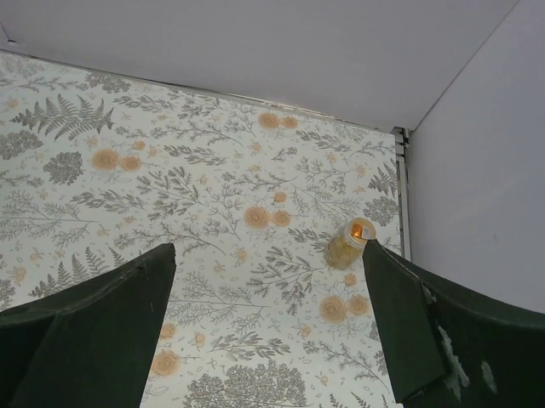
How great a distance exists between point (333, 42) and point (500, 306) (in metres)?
0.546

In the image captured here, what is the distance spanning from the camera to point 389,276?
11.8 cm

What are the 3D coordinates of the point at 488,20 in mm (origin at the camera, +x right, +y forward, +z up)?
(313, 481, 272)

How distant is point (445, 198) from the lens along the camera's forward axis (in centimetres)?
52.7

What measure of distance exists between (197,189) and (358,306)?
31.0 cm

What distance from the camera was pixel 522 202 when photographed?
38.6 centimetres

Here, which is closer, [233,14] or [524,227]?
[524,227]

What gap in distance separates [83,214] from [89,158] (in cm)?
10.0

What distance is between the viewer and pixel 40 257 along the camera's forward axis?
1.490ft

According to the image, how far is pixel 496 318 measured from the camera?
69mm

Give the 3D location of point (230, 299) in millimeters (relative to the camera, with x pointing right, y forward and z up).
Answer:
(-60, 471, -130)

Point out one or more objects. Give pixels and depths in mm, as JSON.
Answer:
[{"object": "pill bottle", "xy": [345, 246], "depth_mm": 468}]

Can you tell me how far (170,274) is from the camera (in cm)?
14.3

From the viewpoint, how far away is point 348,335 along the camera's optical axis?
476 mm

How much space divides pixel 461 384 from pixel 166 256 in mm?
107

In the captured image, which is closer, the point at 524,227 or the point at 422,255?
the point at 524,227

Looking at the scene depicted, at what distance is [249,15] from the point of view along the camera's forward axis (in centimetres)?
51.7

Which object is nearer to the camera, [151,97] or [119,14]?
[119,14]
